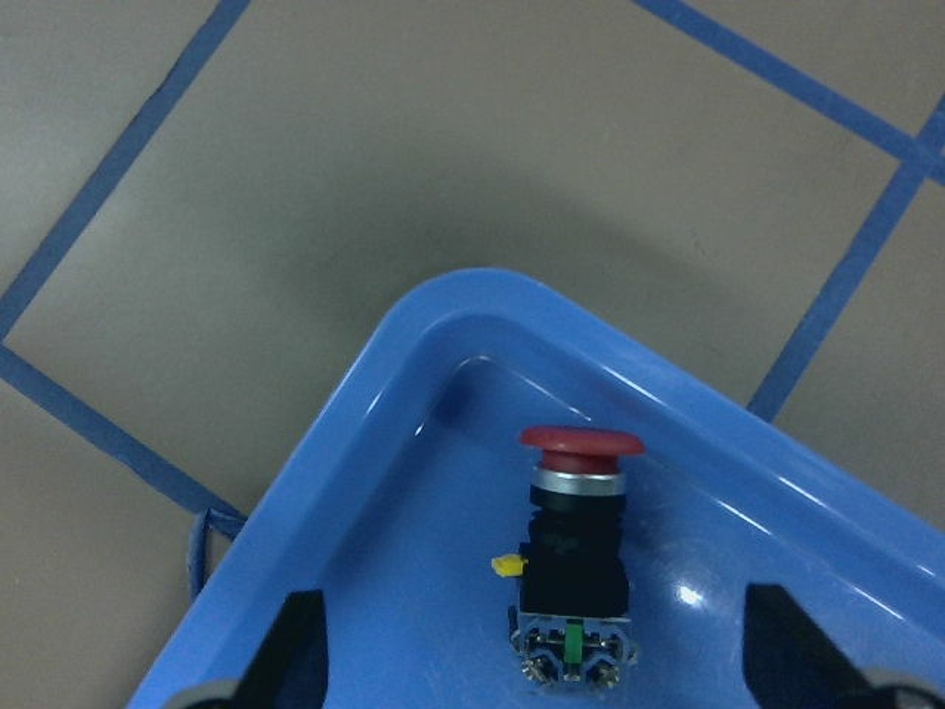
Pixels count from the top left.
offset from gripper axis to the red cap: 1.9 cm to the right, 2.6 cm up
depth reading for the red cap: 19.6 cm
